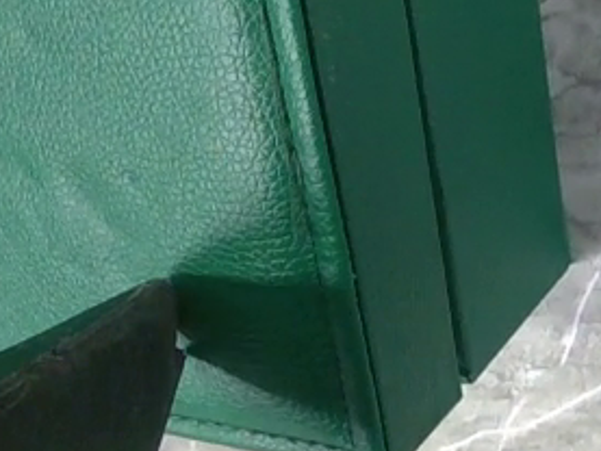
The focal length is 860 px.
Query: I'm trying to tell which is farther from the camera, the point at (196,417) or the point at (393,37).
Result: point at (196,417)
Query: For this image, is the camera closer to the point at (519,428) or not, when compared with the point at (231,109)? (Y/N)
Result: N.
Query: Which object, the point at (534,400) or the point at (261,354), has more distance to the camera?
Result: point at (534,400)
